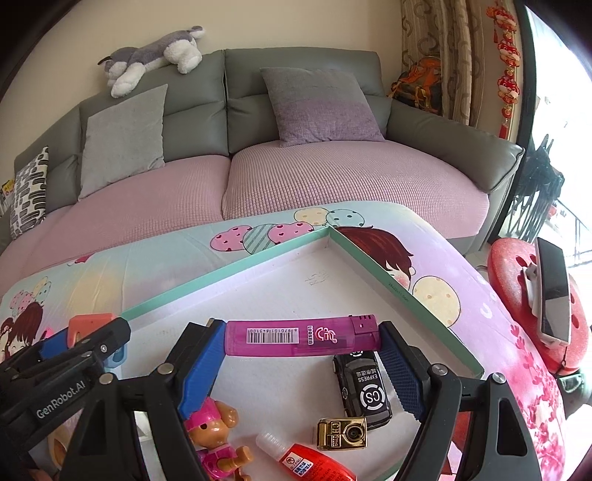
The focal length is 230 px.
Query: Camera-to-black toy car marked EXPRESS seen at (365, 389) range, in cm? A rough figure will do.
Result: 13 cm
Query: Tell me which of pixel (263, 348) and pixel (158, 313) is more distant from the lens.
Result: pixel (158, 313)
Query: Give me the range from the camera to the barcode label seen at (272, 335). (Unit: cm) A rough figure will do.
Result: 11 cm
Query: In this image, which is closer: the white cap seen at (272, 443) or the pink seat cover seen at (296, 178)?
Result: the white cap
